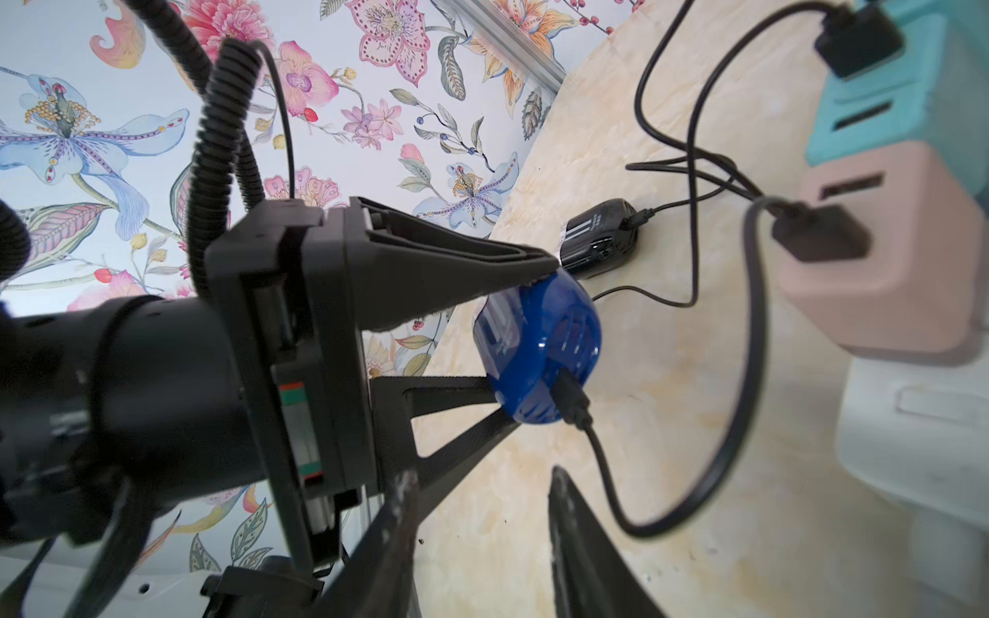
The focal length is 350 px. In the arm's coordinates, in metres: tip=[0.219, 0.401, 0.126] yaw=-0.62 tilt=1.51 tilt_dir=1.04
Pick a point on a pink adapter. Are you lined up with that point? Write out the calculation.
Pink adapter: at (891, 301)
Going straight down, the gripper lands at: (485, 493)
Gap right in the image ≈ 0.094 m
Gap up in the image ≈ 0.016 m
Image right, in the arm's axes = (cos(yaw), sin(yaw)) = (cos(-0.62), sin(-0.62)) = (0.814, -0.581)
Image up, in the arm's axes = (-sin(yaw), cos(yaw)) = (0.581, 0.814)
Move = gap right * image right + gap up * image up = 0.094 * (0.814, -0.581) + 0.016 * (0.581, 0.814) = (0.086, -0.042) m
Target = tip + move = (0.219, 0.401) + (0.086, -0.042) = (0.305, 0.359) m
Distance to move = sqrt(0.086^2 + (-0.042)^2) = 0.096 m
Lined up (within 0.02 m)? 0.096 >= 0.02, so no
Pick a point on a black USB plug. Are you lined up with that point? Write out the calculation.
Black USB plug: at (860, 39)
Going straight down, the gripper lands at: (485, 493)
Gap right in the image ≈ 0.141 m
Gap up in the image ≈ 0.068 m
Image right, in the arm's axes = (cos(yaw), sin(yaw)) = (cos(-0.62), sin(-0.62)) = (0.814, -0.581)
Image up, in the arm's axes = (-sin(yaw), cos(yaw)) = (0.581, 0.814)
Move = gap right * image right + gap up * image up = 0.141 * (0.814, -0.581) + 0.068 * (0.581, 0.814) = (0.154, -0.027) m
Target = tip + move = (0.219, 0.401) + (0.154, -0.027) = (0.373, 0.374) m
Distance to move = sqrt(0.154^2 + (-0.027)^2) = 0.156 m
Lined up (within 0.02 m)? 0.156 >= 0.02, so no
